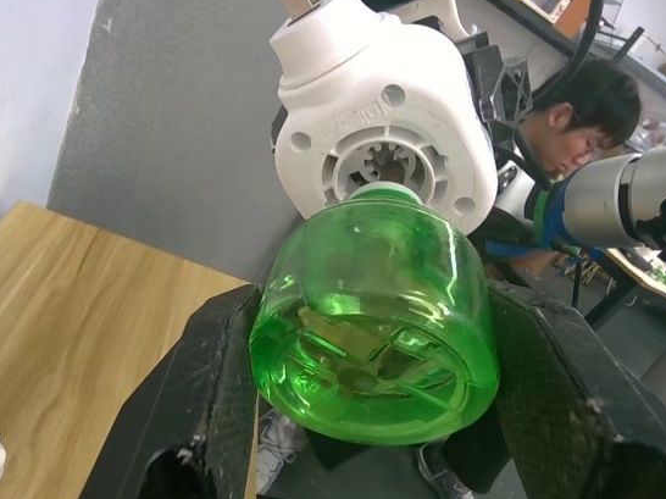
distant one of the spot at pixel [142, 278], the spot at pixel [70, 325] = the spot at pixel [142, 278]
depth of the spot at pixel [467, 414] = 0.084 m
the spot at pixel [490, 186] ↔ the spot at pixel [467, 414] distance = 0.060 m
the spot at pixel [31, 310] camera range = 0.409 m
the spot at pixel [400, 131] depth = 0.115 m
